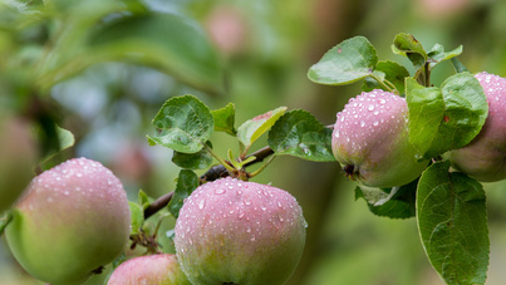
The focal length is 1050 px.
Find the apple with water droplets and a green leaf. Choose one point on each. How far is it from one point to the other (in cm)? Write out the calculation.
Apple with water droplets: at (239, 239), depth ≈ 51.9 cm
Green leaf: at (136, 47), depth ≈ 60.2 cm
Gap in the image plane ≈ 12.3 cm
Depth gap = 60.2 - 51.9 = 8.3 cm
Straight-line distance = sqrt(gap in the image plane^2 + depth gap^2) = sqrt(12.3^2 + 8.3^2) = 14.8 cm
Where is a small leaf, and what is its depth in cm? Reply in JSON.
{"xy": [453, 226], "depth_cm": 53.9}
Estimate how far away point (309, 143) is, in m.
0.567
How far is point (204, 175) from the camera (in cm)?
57.2
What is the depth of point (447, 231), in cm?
53.6
